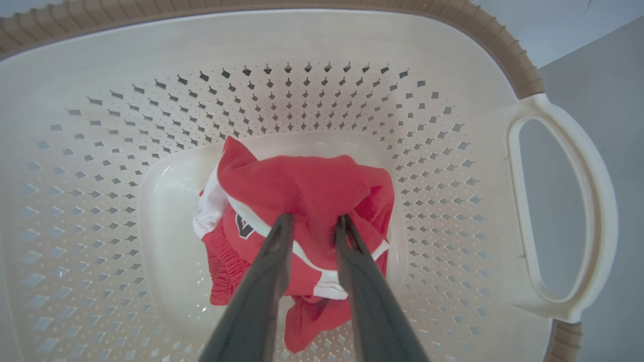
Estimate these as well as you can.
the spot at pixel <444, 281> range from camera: 17.2 cm.
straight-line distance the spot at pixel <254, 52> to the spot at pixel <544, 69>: 33.4 cm.
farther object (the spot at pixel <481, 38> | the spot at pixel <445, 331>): The spot at pixel <445, 331>.
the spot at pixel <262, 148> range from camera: 21.8 cm.
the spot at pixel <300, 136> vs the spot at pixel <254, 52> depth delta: 9.8 cm.
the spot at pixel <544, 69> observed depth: 27.3 cm.
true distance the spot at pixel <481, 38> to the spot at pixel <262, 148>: 17.0 cm.
